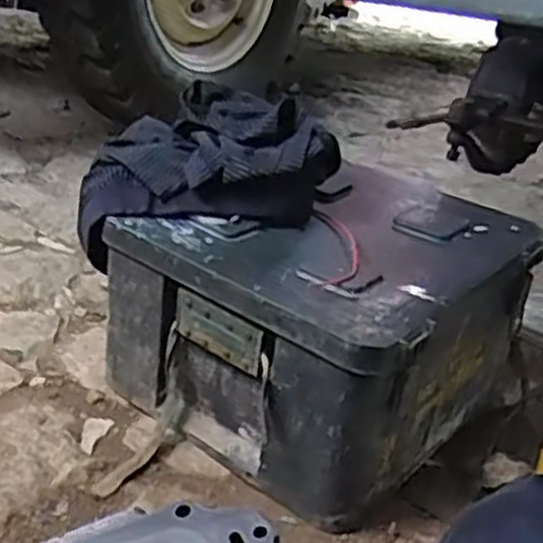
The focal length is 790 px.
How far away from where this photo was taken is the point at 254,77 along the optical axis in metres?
2.15

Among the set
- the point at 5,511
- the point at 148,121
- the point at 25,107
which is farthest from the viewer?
the point at 25,107

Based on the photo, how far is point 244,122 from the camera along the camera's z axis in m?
0.97

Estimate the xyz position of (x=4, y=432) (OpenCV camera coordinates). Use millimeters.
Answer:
(-295, 178, 850)

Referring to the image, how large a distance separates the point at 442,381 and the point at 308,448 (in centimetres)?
17.9

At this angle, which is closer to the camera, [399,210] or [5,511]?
[5,511]

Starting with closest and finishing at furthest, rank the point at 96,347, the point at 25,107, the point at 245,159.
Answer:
the point at 245,159 → the point at 96,347 → the point at 25,107

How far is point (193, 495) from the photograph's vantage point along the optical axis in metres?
0.81

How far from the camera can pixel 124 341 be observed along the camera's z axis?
90.5 centimetres

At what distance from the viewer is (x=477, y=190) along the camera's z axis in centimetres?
194.9

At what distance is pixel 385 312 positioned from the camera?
0.73 metres

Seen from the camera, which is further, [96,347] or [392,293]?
[96,347]

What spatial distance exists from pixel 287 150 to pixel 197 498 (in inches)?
15.05

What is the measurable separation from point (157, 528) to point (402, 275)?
0.37 metres

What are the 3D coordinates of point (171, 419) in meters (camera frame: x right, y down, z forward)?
(-0.115, 0.169, 0.891)

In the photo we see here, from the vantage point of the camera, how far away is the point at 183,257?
2.608ft

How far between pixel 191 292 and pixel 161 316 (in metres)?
0.06

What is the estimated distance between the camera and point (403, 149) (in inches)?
82.82

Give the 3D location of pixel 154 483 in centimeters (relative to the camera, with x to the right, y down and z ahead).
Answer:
(-12.4, 22.5, 82.7)

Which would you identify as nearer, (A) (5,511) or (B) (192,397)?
(A) (5,511)

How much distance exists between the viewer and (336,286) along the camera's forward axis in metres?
0.77

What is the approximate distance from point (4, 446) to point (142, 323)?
199mm

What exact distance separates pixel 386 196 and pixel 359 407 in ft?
1.04
